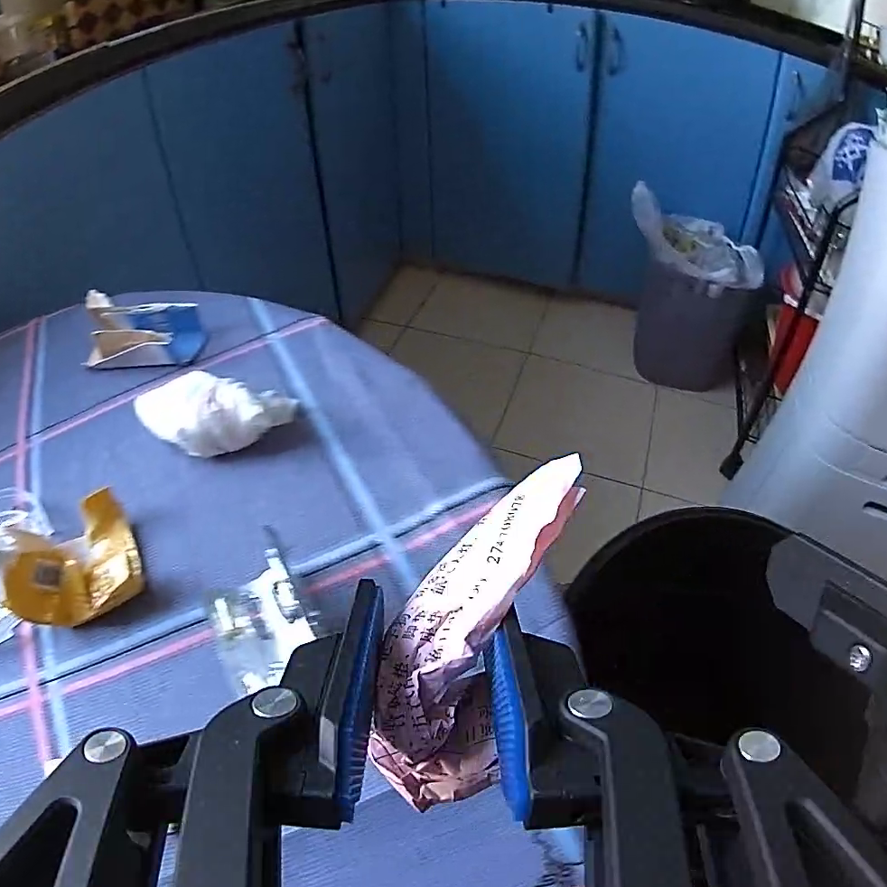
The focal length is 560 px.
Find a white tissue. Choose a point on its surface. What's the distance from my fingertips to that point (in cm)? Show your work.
Where the fingertips would meet: pixel (431, 614), depth ≈ 13.1 cm
White tissue: pixel (210, 415), depth ≈ 24.3 cm
Ahead = object depth - fingertip depth = 24.3 - 13.1 = 11.2 cm
Right of the fingertips ≈ -10.2 cm
Down from the fingertips ≈ -5.9 cm
Straight-line distance = √(ahead² + right² + down²) = √(11.2² + (-10.2)² + (-5.9)²) = 16.3 cm
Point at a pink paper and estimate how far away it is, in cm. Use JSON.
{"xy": [432, 742], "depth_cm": 10.3}
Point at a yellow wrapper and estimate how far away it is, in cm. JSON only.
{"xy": [70, 583], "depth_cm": 19.9}
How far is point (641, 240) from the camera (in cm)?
115.2
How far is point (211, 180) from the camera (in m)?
0.691
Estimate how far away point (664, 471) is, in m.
1.010
